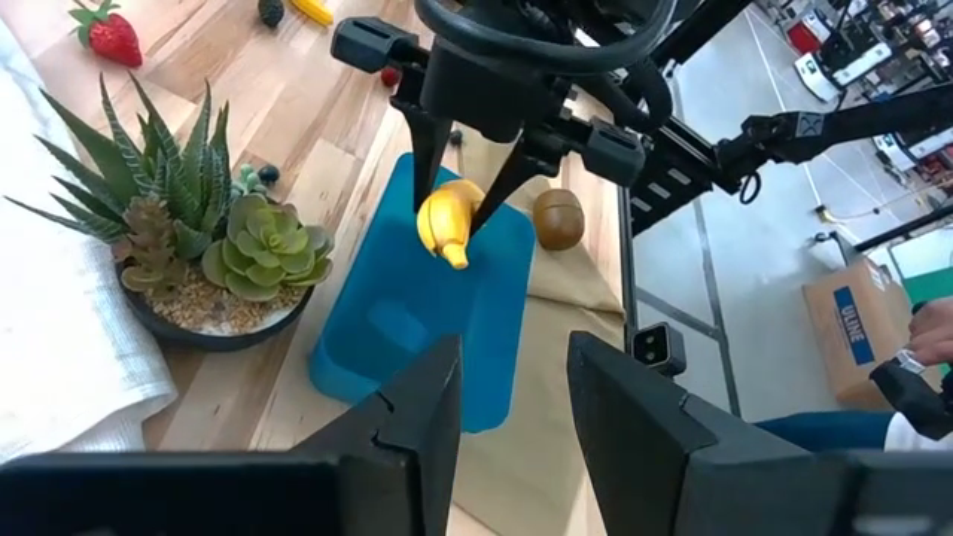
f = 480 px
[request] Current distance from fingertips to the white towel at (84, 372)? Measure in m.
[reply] 0.240 metres.
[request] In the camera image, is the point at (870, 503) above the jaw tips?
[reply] No.
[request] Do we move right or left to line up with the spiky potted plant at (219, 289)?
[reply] Left.
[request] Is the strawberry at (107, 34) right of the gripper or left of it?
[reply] Left.
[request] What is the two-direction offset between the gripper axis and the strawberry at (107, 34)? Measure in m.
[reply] Left: 0.269 metres / up: 0.097 metres.
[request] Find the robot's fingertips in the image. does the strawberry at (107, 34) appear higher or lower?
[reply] Higher.
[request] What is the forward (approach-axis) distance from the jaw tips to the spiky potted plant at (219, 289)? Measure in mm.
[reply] 145 millimetres.
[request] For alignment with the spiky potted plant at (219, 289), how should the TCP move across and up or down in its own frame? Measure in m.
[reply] Left: 0.152 metres / down: 0.043 metres.
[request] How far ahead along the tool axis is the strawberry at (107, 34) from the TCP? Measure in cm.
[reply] 27.1 centimetres.
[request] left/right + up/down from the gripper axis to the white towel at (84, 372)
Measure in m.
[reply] Left: 0.204 metres / down: 0.071 metres.
